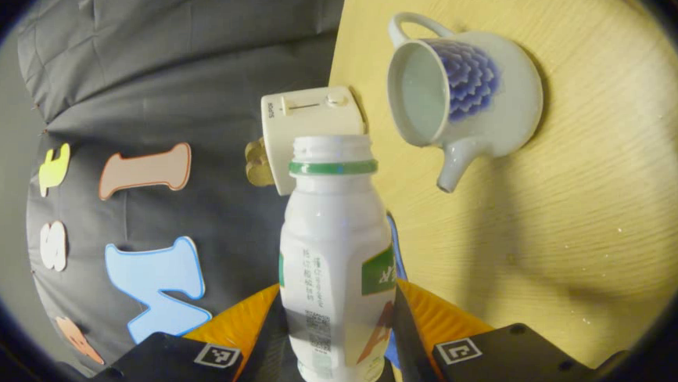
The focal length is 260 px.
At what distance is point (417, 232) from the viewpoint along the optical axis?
0.301 meters

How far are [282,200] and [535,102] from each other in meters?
0.514

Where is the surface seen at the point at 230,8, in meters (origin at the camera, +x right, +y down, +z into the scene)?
(-0.249, -0.474, 0.385)

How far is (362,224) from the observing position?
0.099 meters

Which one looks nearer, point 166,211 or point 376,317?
point 376,317

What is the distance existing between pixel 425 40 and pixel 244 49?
583 millimetres

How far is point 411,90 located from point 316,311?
0.145 metres

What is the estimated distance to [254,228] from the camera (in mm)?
517

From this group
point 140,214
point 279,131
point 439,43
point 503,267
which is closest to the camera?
point 439,43

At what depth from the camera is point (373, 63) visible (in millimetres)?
305

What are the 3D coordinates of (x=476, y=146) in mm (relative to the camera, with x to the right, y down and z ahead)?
(72, -25, 114)

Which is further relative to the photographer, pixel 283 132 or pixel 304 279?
pixel 283 132

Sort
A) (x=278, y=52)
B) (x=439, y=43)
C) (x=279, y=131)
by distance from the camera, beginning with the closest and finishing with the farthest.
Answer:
1. (x=439, y=43)
2. (x=279, y=131)
3. (x=278, y=52)

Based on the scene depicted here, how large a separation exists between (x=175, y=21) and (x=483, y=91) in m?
0.651

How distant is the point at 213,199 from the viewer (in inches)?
20.47

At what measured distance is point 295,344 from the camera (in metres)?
0.115

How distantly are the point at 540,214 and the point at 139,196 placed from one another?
2.395 feet

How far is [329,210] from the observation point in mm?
98

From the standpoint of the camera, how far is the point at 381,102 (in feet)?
1.031

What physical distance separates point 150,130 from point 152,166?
13.4cm

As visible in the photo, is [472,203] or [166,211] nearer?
[472,203]

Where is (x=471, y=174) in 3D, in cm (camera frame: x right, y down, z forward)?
(11.0, -1.4, 18.6)

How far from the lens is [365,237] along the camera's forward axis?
0.322 feet
